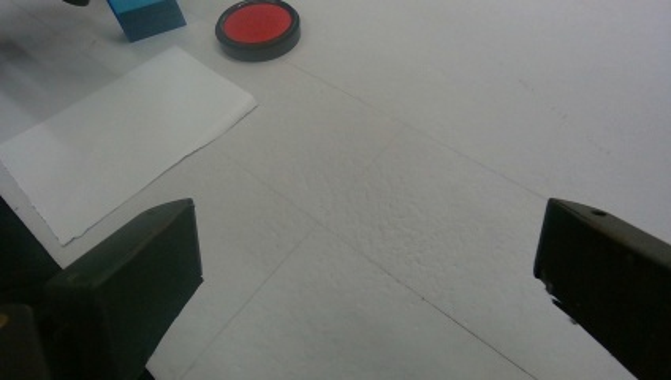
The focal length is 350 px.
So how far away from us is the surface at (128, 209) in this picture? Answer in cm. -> 20.6 centimeters
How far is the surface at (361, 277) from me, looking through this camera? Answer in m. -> 0.180 meters
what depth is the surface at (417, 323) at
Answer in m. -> 0.167 meters
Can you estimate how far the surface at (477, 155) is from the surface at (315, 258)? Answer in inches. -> 4.7 inches
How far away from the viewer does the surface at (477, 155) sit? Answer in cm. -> 21.7 centimeters
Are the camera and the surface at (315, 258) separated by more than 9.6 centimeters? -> yes
